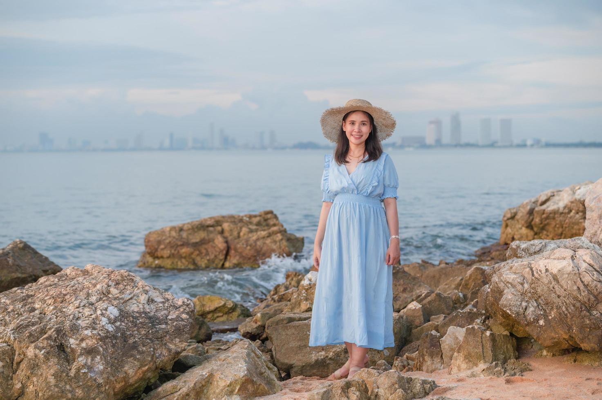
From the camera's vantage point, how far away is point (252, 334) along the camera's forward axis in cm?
734

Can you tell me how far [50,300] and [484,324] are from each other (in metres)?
3.66

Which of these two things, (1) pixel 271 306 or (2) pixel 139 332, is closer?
(2) pixel 139 332

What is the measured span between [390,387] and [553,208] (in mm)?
11153

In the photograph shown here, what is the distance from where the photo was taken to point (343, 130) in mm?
5383

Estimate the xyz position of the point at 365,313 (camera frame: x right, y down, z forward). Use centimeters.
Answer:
(57, 99, 499)

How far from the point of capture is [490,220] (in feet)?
78.2

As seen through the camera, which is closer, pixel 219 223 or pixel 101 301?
pixel 101 301

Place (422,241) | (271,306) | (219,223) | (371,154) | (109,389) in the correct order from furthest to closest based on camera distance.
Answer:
(422,241) → (219,223) → (271,306) → (371,154) → (109,389)

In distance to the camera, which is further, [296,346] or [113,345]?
[296,346]

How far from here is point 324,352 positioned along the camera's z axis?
553 cm

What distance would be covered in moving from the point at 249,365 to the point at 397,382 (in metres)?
1.15

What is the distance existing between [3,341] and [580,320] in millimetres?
4270

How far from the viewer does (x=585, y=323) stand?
14.1 feet

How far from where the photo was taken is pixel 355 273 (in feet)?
16.3

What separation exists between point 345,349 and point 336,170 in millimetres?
1751

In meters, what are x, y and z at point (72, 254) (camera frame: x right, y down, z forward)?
(-7.29, 1.73, 18.31)

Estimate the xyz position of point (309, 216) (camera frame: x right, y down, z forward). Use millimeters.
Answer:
(374, 757, 26250)

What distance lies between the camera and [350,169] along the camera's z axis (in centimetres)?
520

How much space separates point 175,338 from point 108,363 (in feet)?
1.83

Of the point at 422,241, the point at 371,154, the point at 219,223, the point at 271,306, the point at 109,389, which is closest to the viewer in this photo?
the point at 109,389

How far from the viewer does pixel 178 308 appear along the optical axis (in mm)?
4738

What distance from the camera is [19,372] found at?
4.05m
